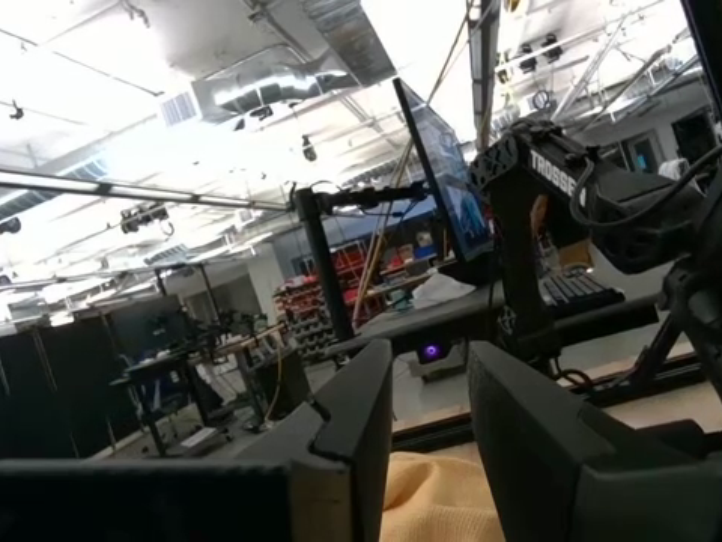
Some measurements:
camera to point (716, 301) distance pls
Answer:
11.8 in
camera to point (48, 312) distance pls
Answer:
202.3 in
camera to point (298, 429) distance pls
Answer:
2.6 in
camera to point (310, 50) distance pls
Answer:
146.1 in
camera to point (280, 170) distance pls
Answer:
208.3 in
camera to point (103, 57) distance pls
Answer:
131.7 in
